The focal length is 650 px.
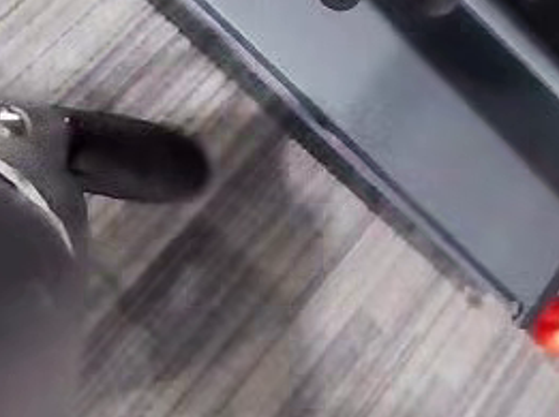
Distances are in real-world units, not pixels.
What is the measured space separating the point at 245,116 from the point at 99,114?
0.119 m

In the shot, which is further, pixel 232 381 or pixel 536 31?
pixel 232 381

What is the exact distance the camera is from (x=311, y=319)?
62.0cm

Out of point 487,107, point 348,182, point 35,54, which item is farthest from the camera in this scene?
point 348,182

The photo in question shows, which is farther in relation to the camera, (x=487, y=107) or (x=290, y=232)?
(x=290, y=232)

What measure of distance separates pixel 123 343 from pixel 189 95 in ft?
0.712

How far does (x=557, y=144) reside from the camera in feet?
1.663

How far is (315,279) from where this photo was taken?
0.619 meters

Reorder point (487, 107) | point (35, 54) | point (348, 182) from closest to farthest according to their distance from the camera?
1. point (487, 107)
2. point (35, 54)
3. point (348, 182)

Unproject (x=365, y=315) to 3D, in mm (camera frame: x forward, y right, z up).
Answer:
(628, 84, -102)

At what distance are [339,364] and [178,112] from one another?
27.3cm

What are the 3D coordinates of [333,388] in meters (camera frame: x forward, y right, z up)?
(0.624, 0.053, -0.166)

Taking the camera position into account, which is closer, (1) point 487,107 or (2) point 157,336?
(1) point 487,107

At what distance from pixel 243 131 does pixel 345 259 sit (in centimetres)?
15.3

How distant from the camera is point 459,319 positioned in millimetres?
643

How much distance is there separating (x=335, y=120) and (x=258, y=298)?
20.8 centimetres

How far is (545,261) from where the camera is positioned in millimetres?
504

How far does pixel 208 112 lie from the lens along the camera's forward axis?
1.965 feet

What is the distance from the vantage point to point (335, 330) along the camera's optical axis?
0.624 meters

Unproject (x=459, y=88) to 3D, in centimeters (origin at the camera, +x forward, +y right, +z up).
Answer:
(49.1, 14.1, 9.4)

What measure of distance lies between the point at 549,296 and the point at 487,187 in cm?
10.4

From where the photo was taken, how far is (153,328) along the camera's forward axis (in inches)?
23.52

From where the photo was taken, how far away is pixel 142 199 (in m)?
0.591
